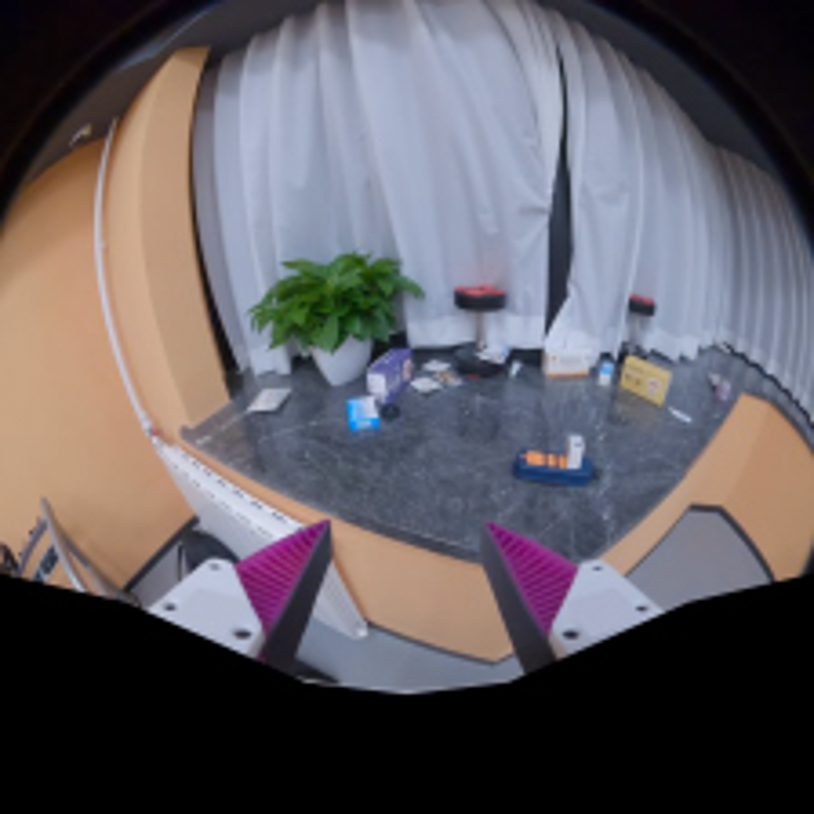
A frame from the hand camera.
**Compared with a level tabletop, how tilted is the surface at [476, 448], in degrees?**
0

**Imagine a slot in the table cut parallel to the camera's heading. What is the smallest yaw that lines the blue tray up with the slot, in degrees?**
68

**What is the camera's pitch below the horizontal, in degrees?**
32

